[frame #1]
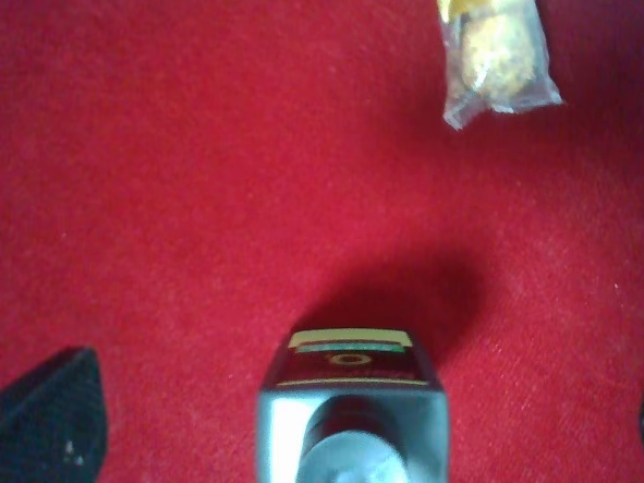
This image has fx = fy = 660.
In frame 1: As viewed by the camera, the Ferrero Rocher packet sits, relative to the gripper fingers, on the right.
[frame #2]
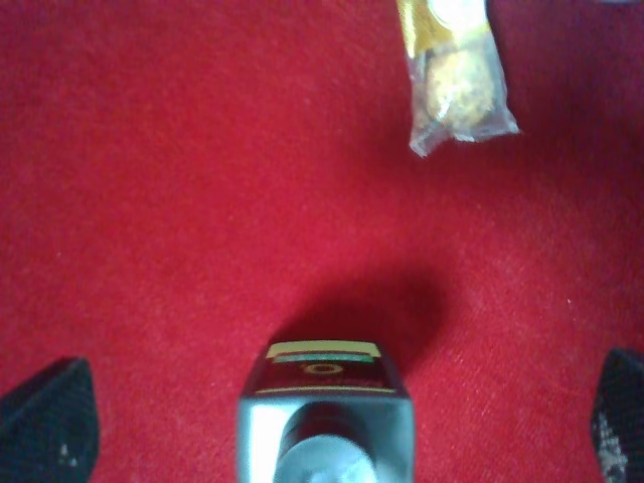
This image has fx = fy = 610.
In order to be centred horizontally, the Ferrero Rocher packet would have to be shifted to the left.
